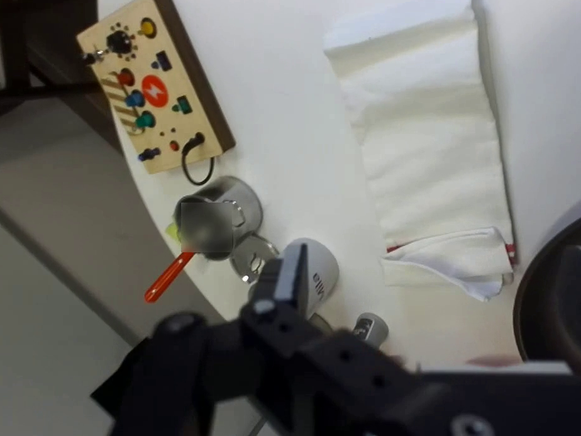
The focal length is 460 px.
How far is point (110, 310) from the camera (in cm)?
149.2
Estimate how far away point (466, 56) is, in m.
0.415
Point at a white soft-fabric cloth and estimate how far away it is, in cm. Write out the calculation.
Position in the image: (402, 51)
Opposite edges: (363, 159), (498, 139)
Apparent size = sqrt((498 - 363)^2 + (159 - 139)^2) = 136 px
True size ≈ 14.1 cm
Depth = focal length * true size / apparent size = 460 * 14.1 / 136 = 47.7 cm
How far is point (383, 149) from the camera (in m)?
0.490
